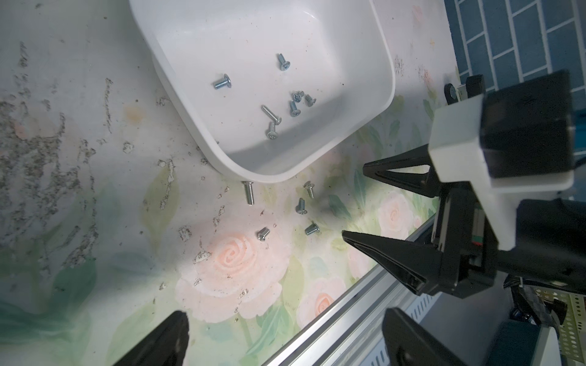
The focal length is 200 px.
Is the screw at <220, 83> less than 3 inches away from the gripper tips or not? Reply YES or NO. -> NO.
